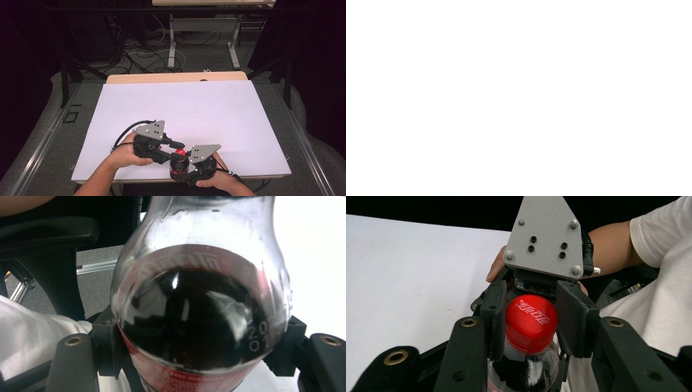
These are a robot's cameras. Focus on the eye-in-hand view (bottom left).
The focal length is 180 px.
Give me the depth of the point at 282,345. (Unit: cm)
It's 7.8 cm away.

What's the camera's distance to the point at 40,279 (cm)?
Looks like 34.4 cm.

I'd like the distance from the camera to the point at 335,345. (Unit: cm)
Depth: 6.6 cm.

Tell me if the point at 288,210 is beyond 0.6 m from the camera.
no

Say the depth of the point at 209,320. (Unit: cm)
Roughly 6.4 cm.

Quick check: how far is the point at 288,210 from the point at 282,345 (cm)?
I'd say 45.0 cm.

